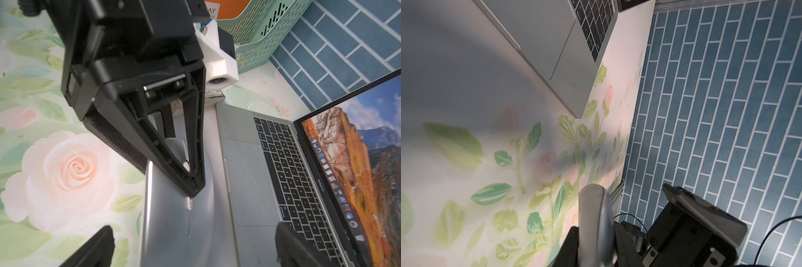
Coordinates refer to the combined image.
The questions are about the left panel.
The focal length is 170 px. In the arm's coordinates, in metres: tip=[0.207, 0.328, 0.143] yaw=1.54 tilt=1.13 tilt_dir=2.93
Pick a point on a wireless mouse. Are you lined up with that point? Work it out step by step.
Wireless mouse: pixel (176, 226)
Spot straight below the gripper: (179, 235)
Error right in the image ≈ -0.002 m
Error up in the image ≈ 0.005 m
Image right, in the arm's axes = (cos(yaw), sin(yaw)) = (cos(1.54), sin(1.54)) = (0.031, 1.000)
Image up, in the arm's axes = (-sin(yaw), cos(yaw)) = (-1.000, 0.031)
Move = error right × image right + error up × image up = -0.002 × (0.031, 1.000) + 0.005 × (-1.000, 0.031) = (-0.005, -0.002) m
Goal = tip + move = (0.207, 0.328) + (-0.005, -0.002) = (0.202, 0.326) m
Distance to move = √((-0.005)² + (-0.002)²) = 0.005 m
Lined up (within 0.02 m)? 0.005 < 0.02, so yes
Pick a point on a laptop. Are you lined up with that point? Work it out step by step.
Laptop: pixel (246, 161)
Spot straight below the gripper: (179, 235)
Error right in the image ≈ 0.155 m
Error up in the image ≈ 0.131 m
Image right, in the arm's axes = (cos(yaw), sin(yaw)) = (cos(1.54), sin(1.54)) = (0.031, 1.000)
Image up, in the arm's axes = (-sin(yaw), cos(yaw)) = (-1.000, 0.031)
Move = error right × image right + error up × image up = 0.155 × (0.031, 1.000) + 0.131 × (-1.000, 0.031) = (-0.126, 0.159) m
Goal = tip + move = (0.207, 0.328) + (-0.126, 0.159) = (0.081, 0.487) m
Distance to move = √((-0.126)² + 0.159²) = 0.203 m
Lined up (within 0.02 m)? 0.203 ≥ 0.02, so no
